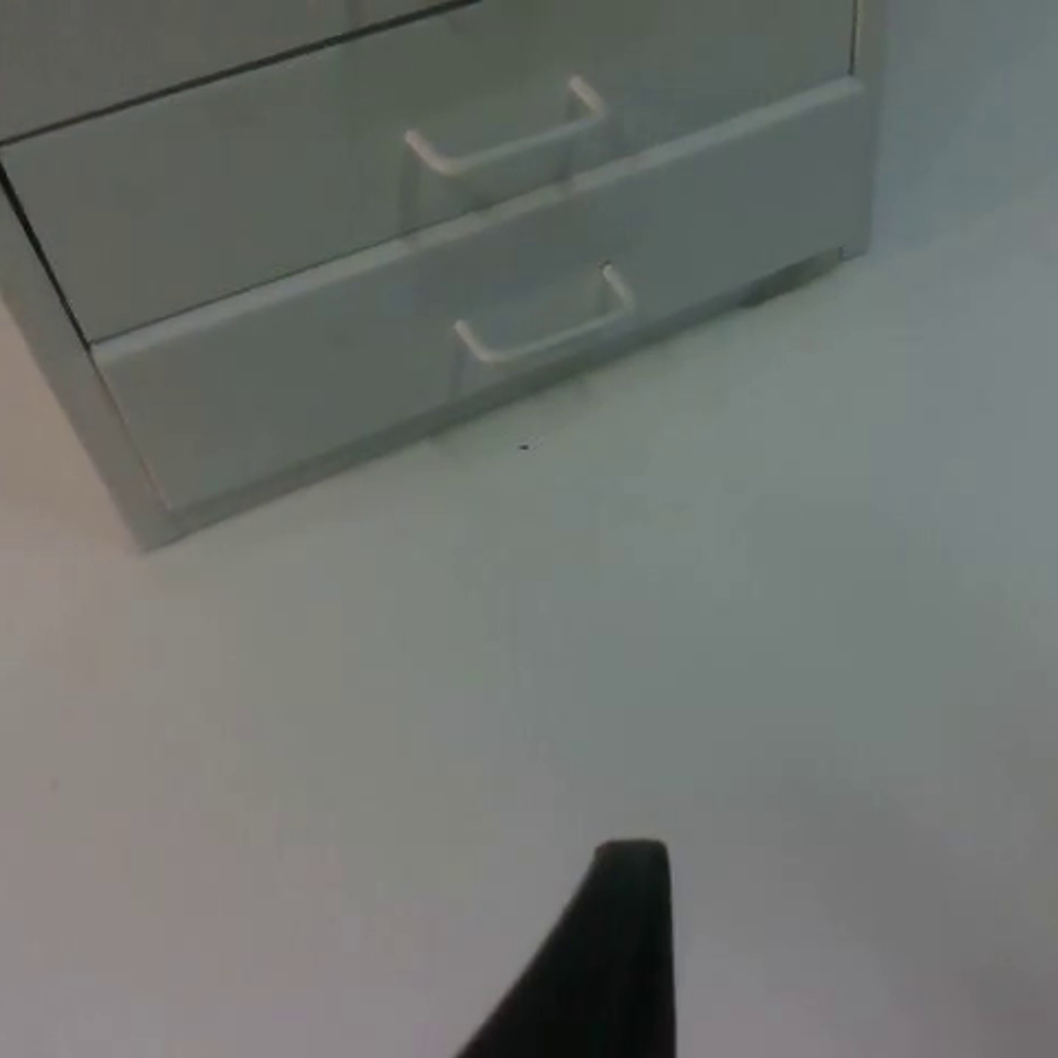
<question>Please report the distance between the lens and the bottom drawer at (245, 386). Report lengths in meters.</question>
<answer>0.492</answer>
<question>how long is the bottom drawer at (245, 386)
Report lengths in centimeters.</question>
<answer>31.7</answer>
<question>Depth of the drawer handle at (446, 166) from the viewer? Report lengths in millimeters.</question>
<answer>469</answer>
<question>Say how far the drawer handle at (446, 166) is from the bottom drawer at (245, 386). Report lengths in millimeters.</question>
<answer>109</answer>
